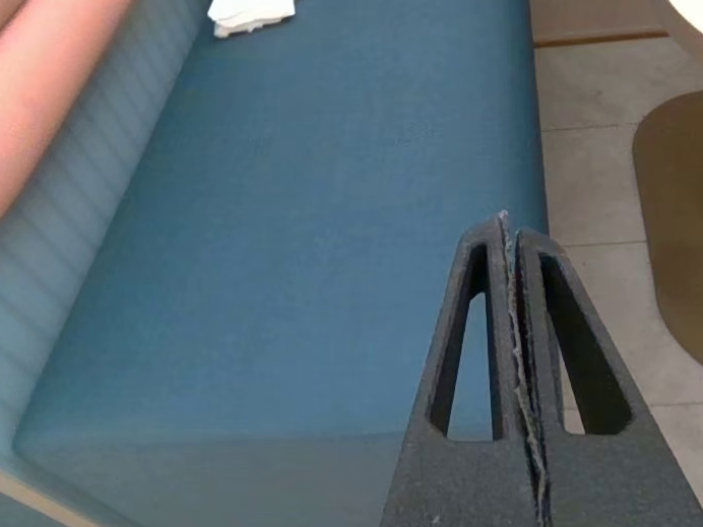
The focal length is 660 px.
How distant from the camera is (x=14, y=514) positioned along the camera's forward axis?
0.919 metres

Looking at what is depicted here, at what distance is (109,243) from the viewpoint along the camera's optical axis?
0.870 metres

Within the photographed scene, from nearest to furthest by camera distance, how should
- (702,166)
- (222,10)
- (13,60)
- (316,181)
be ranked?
(13,60), (316,181), (222,10), (702,166)

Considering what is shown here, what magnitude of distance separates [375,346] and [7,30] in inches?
18.71

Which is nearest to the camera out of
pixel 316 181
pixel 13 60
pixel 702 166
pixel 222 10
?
pixel 13 60

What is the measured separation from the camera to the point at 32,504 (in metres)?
0.835

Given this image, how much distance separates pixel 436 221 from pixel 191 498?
44.1cm

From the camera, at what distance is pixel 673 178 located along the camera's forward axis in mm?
1336

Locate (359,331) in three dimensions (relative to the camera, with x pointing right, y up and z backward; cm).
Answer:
(1.0, -7.0, -68.6)

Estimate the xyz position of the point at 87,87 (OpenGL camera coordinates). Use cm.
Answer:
(-32.0, 21.7, -87.0)

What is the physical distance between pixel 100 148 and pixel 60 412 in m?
0.334

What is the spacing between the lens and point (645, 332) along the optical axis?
115.4cm

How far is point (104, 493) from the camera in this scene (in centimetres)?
84.3

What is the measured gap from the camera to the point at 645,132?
143.3 centimetres

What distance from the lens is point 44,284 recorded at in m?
0.789

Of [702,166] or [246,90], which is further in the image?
[702,166]

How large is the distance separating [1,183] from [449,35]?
60.6cm

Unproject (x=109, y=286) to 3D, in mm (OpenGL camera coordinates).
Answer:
(-279, -27, -822)

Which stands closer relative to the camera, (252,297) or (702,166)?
(252,297)

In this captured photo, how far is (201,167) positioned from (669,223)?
91.5cm

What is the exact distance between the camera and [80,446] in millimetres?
728

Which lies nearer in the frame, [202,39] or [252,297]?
[252,297]

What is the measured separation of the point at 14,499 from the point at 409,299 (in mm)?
527
